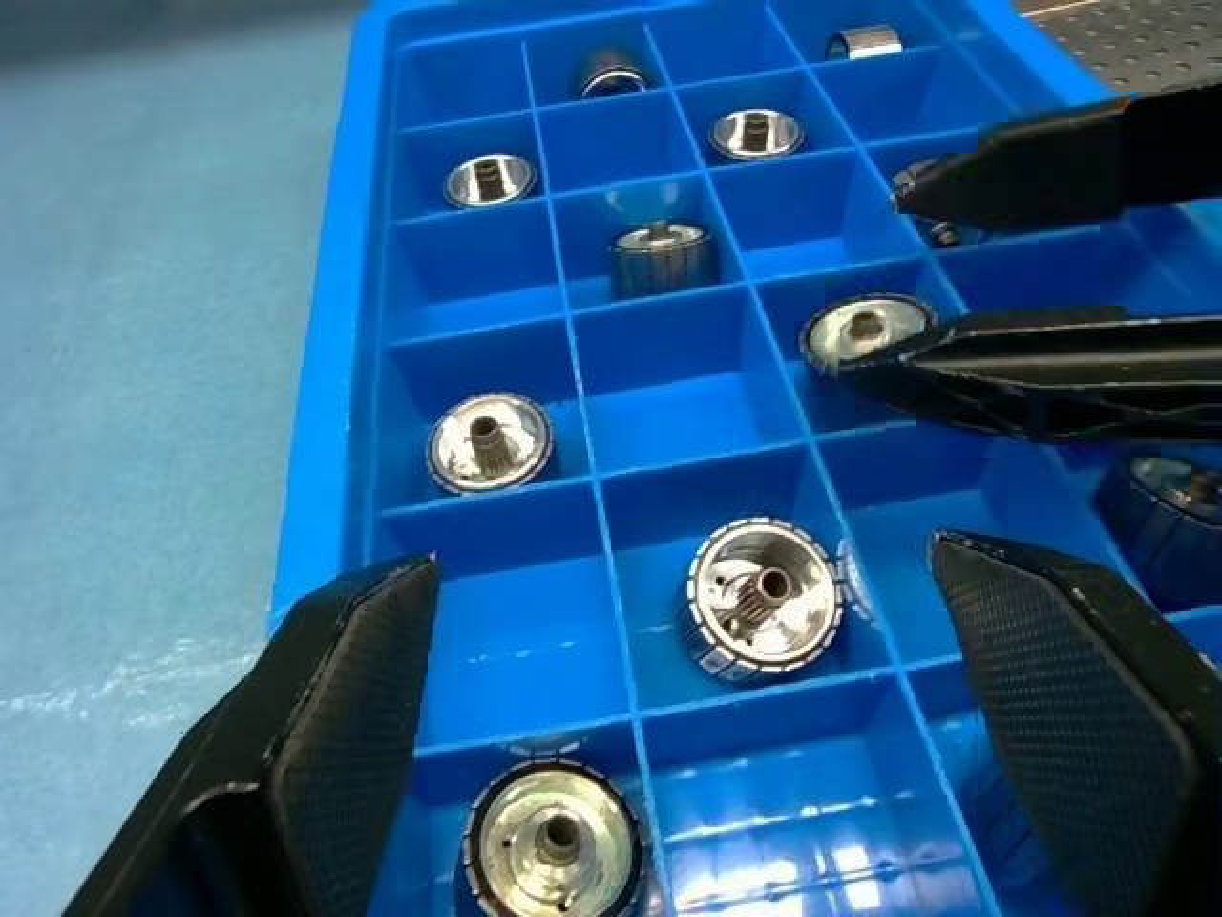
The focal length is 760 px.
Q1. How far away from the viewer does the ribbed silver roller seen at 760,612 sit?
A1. 0.171 m

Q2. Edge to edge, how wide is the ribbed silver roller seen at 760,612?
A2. 0.035 m

